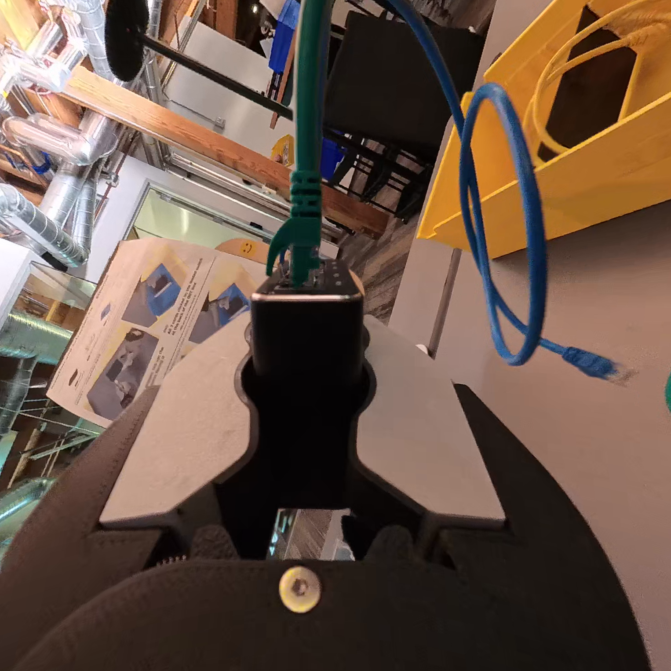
From where the camera stands, is the spot at column 40, row 267 or the spot at column 417, row 267 closer?
1: the spot at column 417, row 267 2: the spot at column 40, row 267
1
Given 2 metres, is the spot at column 234, row 195 nearer the camera than that?
1: No 2: Yes
1
I want to know how far the spot at column 606, row 58 is from the camera.
1: 0.36 metres 2: 0.54 metres
1
does the spot at column 410, row 462 sit closer to the lens than the spot at column 165, row 28 does
1: Yes 2: No
1
distance camera the spot at column 421, row 193
1: 2.51 metres 2: 3.96 metres
1
